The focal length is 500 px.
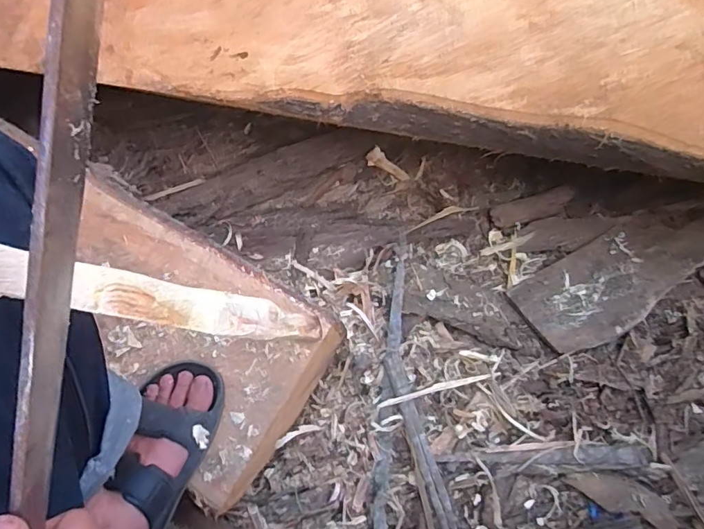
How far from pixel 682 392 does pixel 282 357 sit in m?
0.576

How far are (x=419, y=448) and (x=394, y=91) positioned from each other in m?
0.513

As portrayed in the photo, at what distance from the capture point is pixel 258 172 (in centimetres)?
91.1

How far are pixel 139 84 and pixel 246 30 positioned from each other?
0.170 m

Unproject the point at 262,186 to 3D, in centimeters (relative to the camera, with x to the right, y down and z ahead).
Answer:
(-16.3, -14.3, 91.7)

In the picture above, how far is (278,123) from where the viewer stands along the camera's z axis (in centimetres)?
100.8

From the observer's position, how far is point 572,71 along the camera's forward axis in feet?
2.122

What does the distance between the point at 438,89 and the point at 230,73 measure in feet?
0.921

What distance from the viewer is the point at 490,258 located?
2.876ft

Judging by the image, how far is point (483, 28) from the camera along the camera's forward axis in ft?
2.101

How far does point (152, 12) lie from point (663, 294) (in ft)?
2.817

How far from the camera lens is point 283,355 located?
24.82 inches

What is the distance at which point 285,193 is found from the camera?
93.3 cm

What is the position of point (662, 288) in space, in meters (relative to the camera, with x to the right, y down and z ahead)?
(0.487, 0.038, 0.802)

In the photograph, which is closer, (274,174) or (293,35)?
(293,35)

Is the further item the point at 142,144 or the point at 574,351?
the point at 142,144

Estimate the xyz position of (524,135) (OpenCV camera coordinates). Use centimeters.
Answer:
(23.2, -17.3, 68.3)

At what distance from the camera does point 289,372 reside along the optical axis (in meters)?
0.626

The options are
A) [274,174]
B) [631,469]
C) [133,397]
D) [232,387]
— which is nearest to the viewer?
[133,397]

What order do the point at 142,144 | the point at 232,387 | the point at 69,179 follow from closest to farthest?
the point at 69,179 < the point at 232,387 < the point at 142,144

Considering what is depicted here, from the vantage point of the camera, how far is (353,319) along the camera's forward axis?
819 mm

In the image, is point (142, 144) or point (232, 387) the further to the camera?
point (142, 144)

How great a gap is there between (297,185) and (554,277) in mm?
474
